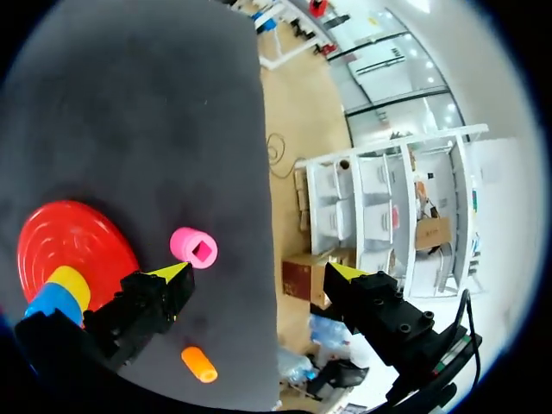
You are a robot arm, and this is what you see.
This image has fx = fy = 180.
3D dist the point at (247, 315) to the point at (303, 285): 1137 millimeters.
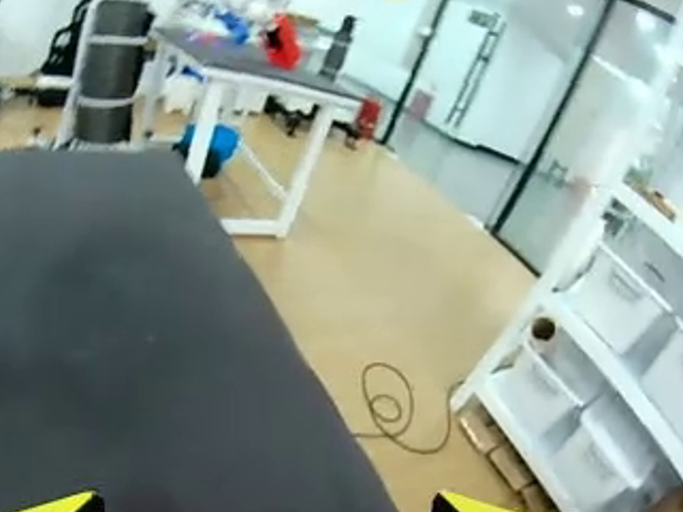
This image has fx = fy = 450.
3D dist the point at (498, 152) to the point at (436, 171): 595 millimeters.
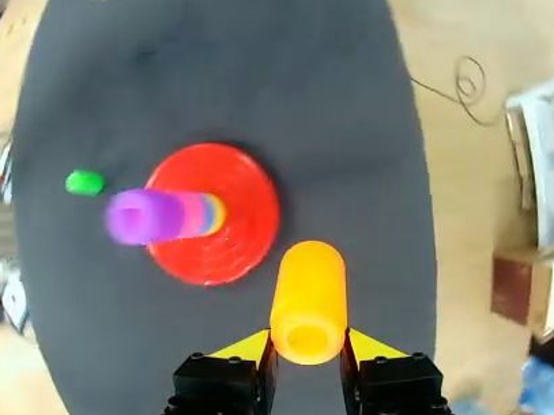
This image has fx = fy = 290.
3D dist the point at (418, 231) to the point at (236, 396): 355 millimeters.
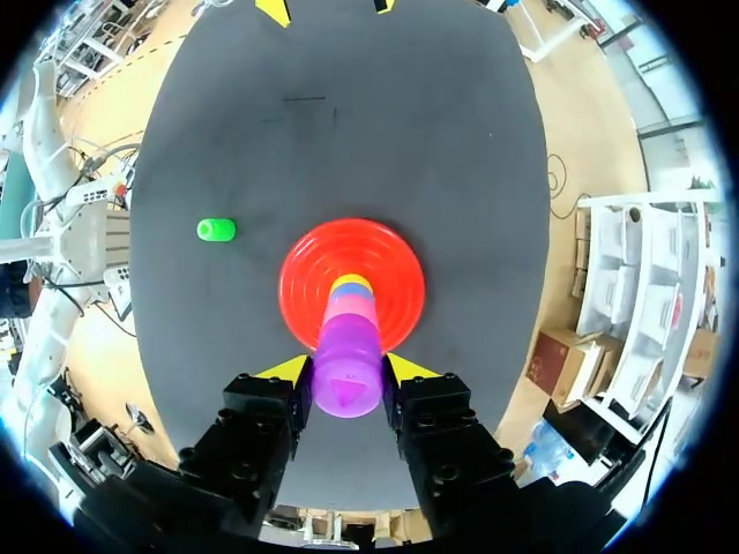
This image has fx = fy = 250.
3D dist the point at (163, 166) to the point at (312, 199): 264 millimeters.
